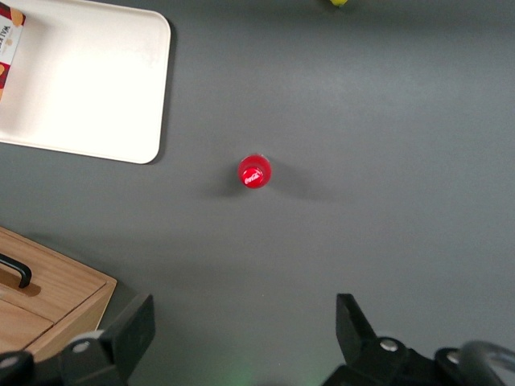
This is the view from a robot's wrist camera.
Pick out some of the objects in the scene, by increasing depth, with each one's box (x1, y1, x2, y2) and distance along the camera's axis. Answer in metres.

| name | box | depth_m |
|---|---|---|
| red bottle | [237, 154, 272, 189] | 0.444 |
| wooden drawer box | [0, 228, 116, 361] | 0.519 |
| white tray | [0, 0, 171, 163] | 0.558 |

